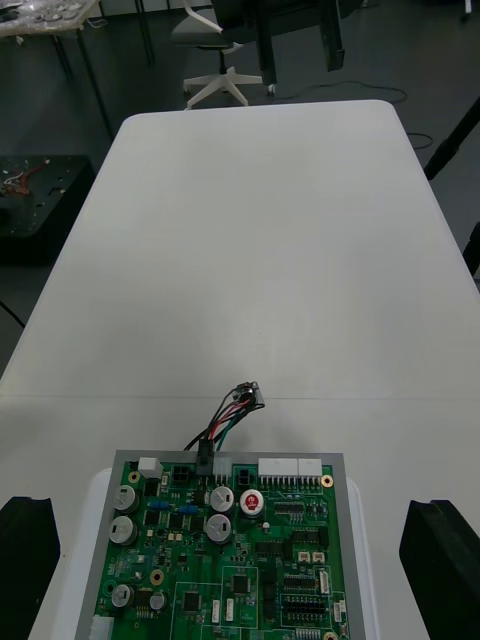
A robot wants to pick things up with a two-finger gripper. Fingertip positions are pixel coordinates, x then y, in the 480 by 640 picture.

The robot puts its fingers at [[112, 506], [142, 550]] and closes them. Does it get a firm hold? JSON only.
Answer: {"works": false, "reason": "blocked"}

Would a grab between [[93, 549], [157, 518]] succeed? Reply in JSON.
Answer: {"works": true}

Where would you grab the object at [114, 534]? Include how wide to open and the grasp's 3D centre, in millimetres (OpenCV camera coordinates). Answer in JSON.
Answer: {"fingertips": [[89, 556], [160, 508]], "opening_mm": 60, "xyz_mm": [-83, 162, 299]}

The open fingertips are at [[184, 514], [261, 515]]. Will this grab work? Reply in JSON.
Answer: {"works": false, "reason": "blocked"}

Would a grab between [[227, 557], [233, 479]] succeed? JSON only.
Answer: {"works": true}

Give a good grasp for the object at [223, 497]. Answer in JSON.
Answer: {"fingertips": [[208, 552], [230, 480]]}

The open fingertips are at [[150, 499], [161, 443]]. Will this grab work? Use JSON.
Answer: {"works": true}

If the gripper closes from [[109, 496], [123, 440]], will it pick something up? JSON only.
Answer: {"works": false, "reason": "misses"}

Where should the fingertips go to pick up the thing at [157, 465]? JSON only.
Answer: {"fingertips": [[151, 490], [156, 450]]}

